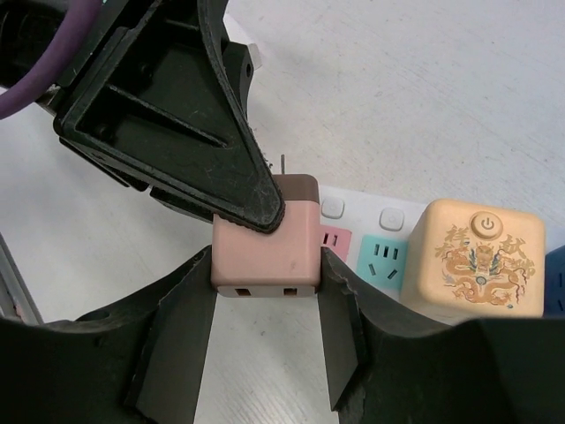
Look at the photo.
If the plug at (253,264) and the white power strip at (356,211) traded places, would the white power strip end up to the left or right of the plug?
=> left
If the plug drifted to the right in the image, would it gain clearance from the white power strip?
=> no
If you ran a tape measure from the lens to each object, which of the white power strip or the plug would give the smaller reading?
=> the plug
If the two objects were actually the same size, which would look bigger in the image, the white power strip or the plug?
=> the plug
